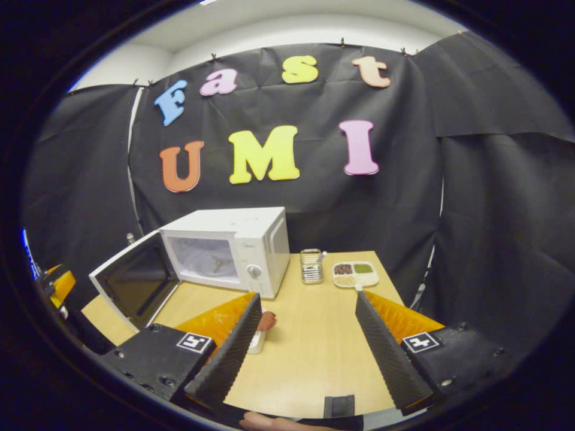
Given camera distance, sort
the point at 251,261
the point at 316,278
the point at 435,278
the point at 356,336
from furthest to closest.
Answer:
the point at 435,278, the point at 316,278, the point at 251,261, the point at 356,336

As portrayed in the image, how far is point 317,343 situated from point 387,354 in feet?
1.337

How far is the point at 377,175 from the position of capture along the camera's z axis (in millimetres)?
881

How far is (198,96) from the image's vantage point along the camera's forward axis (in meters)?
0.858

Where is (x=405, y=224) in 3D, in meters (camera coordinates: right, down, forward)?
(0.620, 0.050, 0.883)

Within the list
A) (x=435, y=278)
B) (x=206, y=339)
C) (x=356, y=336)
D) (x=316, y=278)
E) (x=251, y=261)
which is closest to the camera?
(x=206, y=339)

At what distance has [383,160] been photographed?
2.813ft

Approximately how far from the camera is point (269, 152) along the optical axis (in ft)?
3.039

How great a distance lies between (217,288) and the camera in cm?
61.7

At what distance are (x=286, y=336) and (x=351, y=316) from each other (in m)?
0.191

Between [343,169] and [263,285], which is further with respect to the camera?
[343,169]

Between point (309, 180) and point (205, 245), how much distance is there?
582 mm

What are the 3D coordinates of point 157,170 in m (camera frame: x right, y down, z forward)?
(-0.824, -0.318, 0.981)

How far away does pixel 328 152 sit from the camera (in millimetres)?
884

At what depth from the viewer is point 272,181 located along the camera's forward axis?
959 mm

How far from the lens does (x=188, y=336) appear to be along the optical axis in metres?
0.066

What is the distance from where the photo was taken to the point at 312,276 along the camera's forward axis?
0.661m

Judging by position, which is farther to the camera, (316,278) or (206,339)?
(316,278)

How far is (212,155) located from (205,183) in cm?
17.6

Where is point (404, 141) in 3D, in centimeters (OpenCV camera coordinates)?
(59.9, -44.3, 80.1)

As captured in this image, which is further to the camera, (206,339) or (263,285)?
(263,285)

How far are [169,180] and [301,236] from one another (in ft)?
2.866

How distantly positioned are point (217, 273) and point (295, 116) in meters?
0.893
